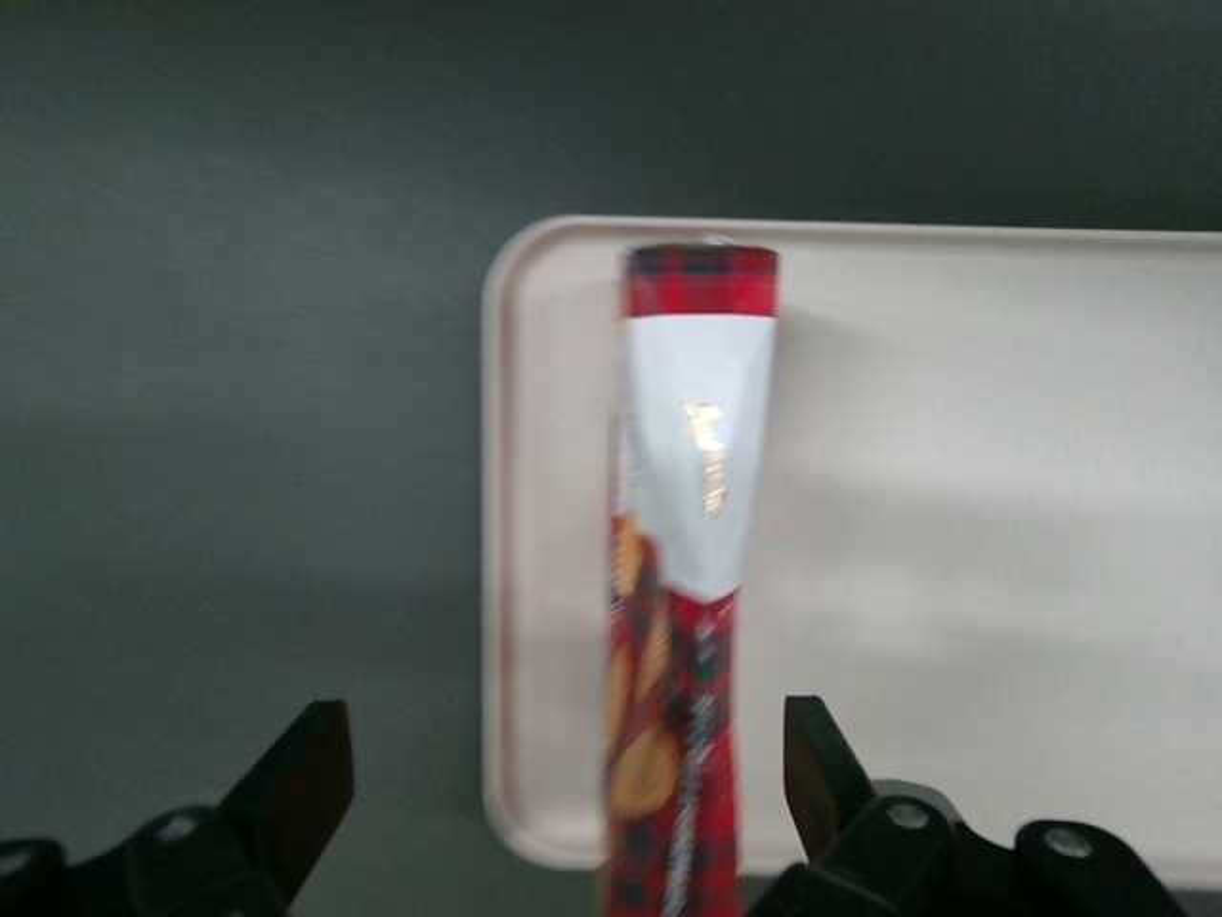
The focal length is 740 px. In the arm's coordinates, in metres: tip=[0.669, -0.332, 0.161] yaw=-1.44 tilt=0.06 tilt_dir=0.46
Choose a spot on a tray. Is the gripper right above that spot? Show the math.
Tray: pixel (986, 562)
Going straight down, the gripper lands at: (592, 553)
Offset right in the image ≈ 0.166 m
Offset up in the image ≈ -0.006 m
Image right, in the arm's axes = (cos(yaw), sin(yaw)) = (cos(-1.44), sin(-1.44)) = (0.130, -0.991)
Image up, in the arm's axes = (-sin(yaw), cos(yaw)) = (0.991, 0.130)
Move = offset right * image right + offset up * image up = 0.166 * (0.130, -0.991) + (-0.006) * (0.991, 0.130) = (0.016, -0.165) m
New position = tip + move = (0.669, -0.332) + (0.016, -0.165) = (0.685, -0.497) m
Distance to move = sqrt(0.016^2 + (-0.165)^2) = 0.166 m
Lined up (within 0.02 m)? 0.166 >= 0.02, so no
